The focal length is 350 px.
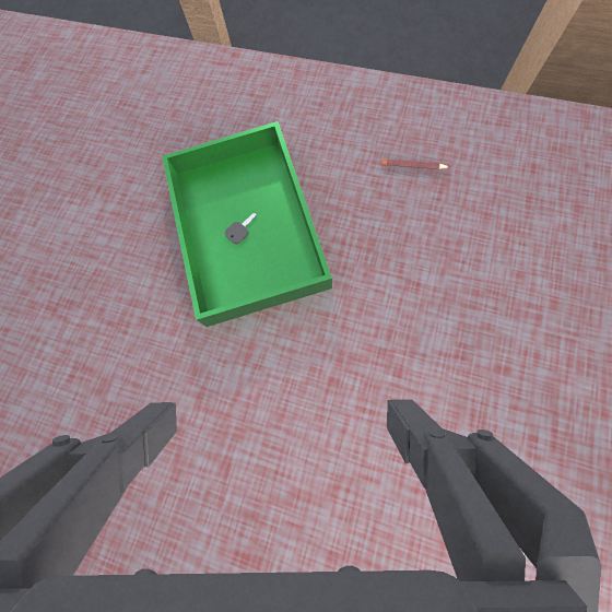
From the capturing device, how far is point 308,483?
35.8cm

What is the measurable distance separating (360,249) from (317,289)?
77 mm

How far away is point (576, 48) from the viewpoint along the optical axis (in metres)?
0.94

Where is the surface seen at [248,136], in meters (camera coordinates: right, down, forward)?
(-0.074, -0.220, 0.454)

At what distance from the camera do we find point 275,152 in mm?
477

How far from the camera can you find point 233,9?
1.92m

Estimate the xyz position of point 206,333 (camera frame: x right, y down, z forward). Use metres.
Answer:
(-0.118, 0.033, 0.413)

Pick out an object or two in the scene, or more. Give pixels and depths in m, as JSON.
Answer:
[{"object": "tray", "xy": [230, 197], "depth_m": 0.461}, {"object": "key", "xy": [238, 230], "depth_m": 0.442}, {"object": "pencil", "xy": [412, 164], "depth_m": 0.451}]

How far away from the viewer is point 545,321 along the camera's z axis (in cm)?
38.8

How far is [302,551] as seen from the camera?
13.44 inches

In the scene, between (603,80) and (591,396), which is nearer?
(591,396)

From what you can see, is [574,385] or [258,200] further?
[258,200]

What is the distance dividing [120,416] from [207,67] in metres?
0.51

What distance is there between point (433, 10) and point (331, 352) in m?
2.21

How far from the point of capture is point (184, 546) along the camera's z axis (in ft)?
1.15

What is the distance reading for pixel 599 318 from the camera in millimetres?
385

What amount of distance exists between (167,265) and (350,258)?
229 mm
